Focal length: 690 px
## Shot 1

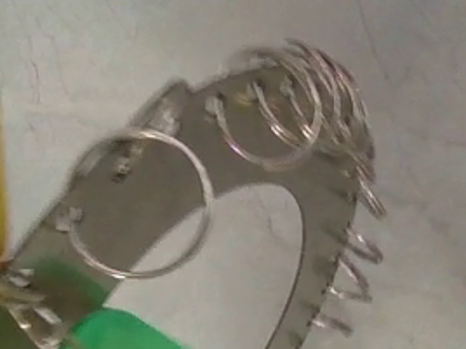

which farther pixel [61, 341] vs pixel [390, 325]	pixel [390, 325]
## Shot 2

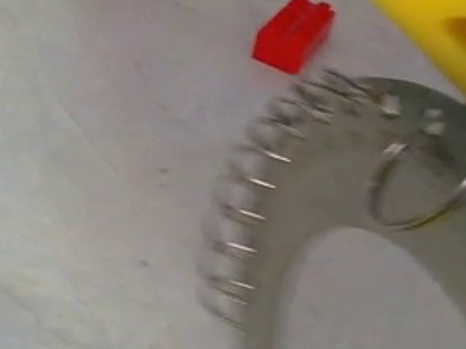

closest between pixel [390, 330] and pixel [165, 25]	pixel [390, 330]
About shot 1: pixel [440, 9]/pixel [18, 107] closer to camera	pixel [440, 9]
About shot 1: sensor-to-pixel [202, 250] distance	27.3 centimeters
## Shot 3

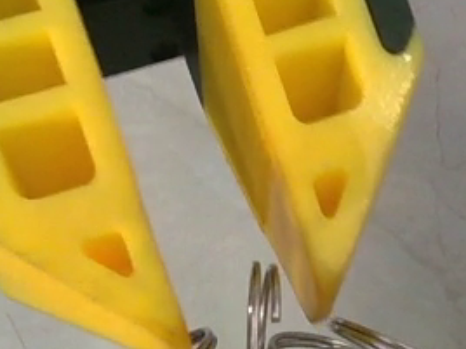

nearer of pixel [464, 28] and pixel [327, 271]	pixel [327, 271]
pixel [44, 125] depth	8.8 centimeters
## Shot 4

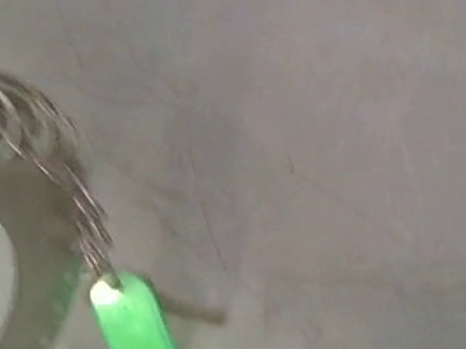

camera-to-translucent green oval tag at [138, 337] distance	22.8 centimeters
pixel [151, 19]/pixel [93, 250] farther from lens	pixel [151, 19]
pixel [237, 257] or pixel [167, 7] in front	pixel [237, 257]
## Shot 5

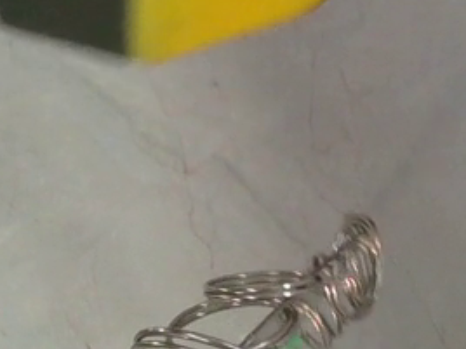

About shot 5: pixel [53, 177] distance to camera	33.4 centimeters
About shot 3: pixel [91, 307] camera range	8.4 centimeters
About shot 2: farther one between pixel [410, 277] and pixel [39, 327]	pixel [410, 277]
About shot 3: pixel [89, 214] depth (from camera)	8.5 centimeters
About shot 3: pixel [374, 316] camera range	25.6 centimeters
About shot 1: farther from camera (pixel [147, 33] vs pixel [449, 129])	pixel [147, 33]
